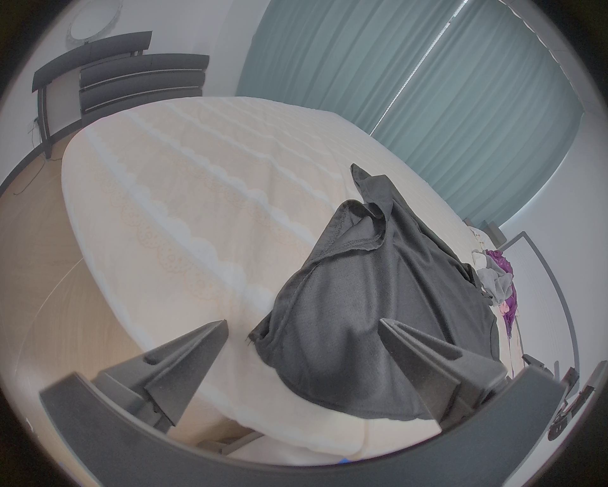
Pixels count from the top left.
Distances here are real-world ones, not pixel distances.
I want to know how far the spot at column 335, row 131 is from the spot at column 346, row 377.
Roughly 685 mm in a straight line.
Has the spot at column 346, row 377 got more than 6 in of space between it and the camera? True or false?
false
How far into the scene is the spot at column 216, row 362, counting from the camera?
78 mm or so.
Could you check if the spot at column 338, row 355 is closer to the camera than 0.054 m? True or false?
false
